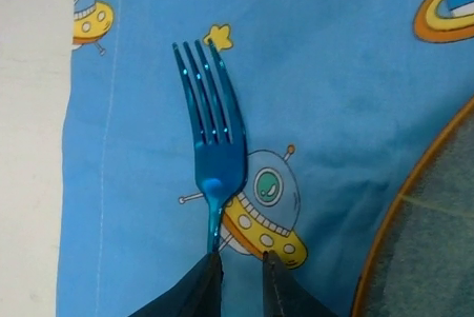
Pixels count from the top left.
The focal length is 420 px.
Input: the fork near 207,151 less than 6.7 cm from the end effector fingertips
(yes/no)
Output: yes
